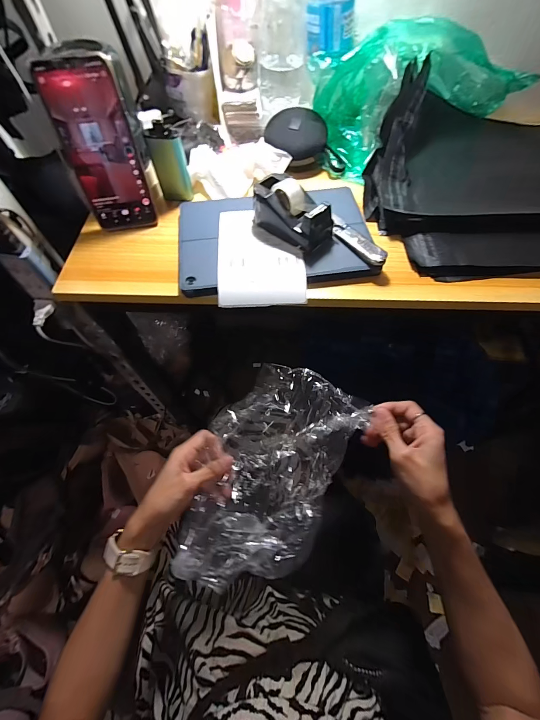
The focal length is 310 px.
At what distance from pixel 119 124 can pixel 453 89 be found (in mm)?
501

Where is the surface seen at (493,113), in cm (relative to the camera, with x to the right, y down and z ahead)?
(36.3, -39.9, 49.5)

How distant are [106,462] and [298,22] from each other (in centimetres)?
93.2

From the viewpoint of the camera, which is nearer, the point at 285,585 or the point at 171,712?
the point at 171,712

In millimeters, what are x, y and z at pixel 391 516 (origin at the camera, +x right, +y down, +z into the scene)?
(324, 417, 812)

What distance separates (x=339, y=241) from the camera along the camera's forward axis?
377mm

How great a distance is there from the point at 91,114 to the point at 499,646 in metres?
0.67

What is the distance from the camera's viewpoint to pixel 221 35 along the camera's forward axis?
419 millimetres

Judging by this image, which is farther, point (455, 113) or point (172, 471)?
point (455, 113)

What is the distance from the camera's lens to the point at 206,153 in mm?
436

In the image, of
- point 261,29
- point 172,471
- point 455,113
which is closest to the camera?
point 172,471

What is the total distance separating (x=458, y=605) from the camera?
0.986ft

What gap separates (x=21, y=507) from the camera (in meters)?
0.67

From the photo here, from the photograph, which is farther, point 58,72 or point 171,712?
point 171,712

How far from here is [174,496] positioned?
33.3 cm

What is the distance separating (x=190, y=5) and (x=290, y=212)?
1.109ft

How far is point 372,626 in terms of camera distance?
41.0cm

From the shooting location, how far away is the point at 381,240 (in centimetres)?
39.9

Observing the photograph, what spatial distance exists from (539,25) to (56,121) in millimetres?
638

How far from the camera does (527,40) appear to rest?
431mm

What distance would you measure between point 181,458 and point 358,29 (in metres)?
0.63

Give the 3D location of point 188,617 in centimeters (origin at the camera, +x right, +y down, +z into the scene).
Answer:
(-11.6, 36.4, 43.1)

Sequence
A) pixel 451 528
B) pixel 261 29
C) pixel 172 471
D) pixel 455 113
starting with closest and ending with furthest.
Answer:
pixel 451 528, pixel 172 471, pixel 261 29, pixel 455 113
